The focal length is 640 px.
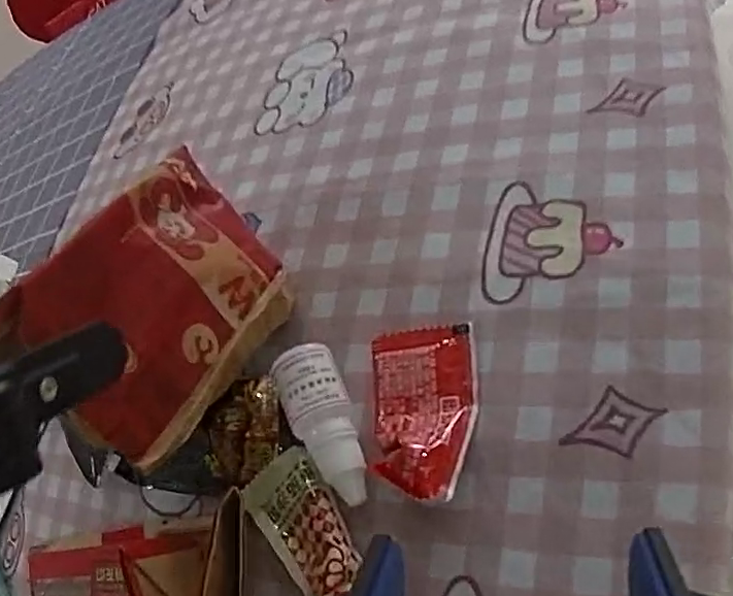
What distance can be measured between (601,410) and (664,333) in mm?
34

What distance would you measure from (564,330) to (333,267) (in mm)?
110

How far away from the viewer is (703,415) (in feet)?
0.577

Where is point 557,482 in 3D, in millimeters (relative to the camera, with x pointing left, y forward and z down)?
(-60, 190, 58)

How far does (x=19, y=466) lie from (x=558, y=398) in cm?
16.4

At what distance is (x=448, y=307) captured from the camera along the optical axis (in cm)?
24.1

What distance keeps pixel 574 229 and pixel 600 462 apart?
0.090 meters

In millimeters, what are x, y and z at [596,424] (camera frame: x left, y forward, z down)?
(-74, 192, 40)

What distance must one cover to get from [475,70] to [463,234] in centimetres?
10.0

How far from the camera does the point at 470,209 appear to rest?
259 mm

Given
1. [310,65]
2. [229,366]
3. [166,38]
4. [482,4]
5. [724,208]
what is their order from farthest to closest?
[166,38] > [310,65] > [482,4] > [229,366] > [724,208]

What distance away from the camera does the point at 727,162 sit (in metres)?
0.215

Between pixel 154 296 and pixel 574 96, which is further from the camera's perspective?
pixel 574 96

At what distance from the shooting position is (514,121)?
272mm

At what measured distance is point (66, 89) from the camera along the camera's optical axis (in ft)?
1.969

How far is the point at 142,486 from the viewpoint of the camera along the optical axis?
0.858ft

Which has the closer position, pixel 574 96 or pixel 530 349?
pixel 530 349

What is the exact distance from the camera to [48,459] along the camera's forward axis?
13.13 inches

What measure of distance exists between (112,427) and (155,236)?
0.070 meters

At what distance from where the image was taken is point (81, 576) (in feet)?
0.853

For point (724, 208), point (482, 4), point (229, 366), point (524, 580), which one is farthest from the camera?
point (482, 4)

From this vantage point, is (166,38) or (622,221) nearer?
(622,221)

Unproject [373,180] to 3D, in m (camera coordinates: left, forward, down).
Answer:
(-0.002, 0.295, -0.054)
